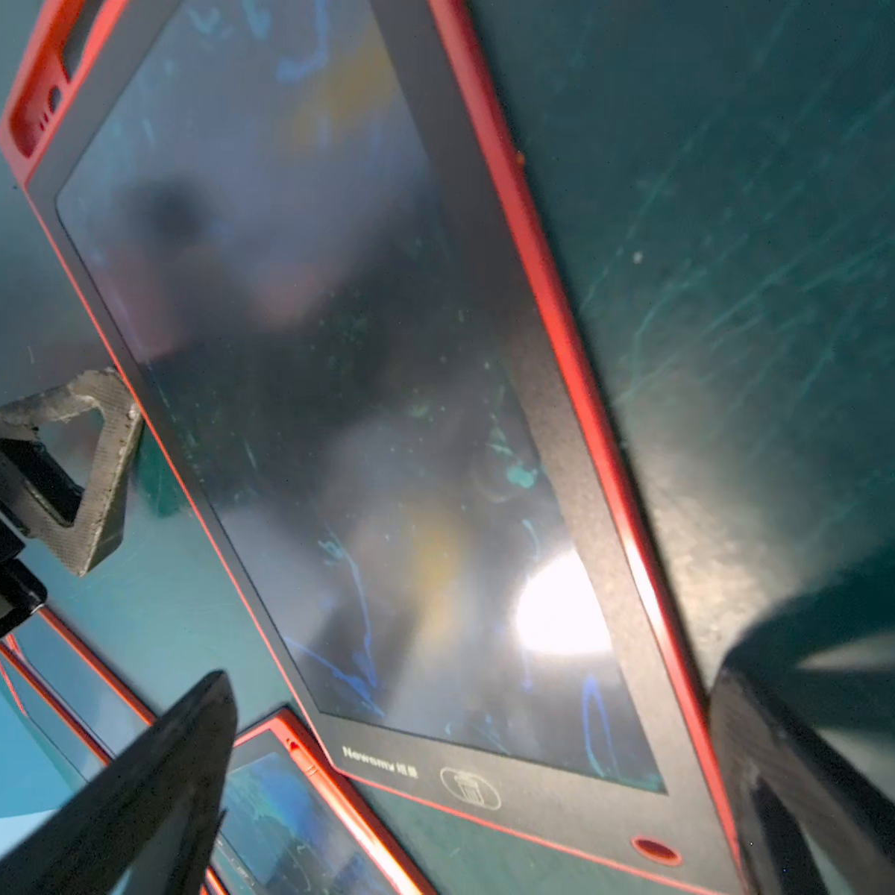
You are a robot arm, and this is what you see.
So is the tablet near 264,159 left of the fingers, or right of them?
Left.
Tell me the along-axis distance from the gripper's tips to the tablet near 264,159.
2.0 in.
